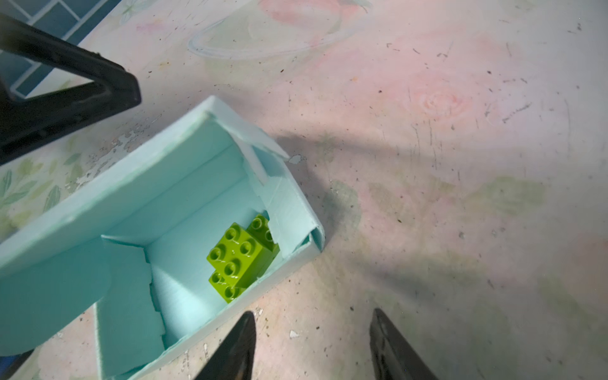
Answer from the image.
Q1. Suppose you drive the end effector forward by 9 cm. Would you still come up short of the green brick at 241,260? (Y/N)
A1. N

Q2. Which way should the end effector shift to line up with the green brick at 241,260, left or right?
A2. left

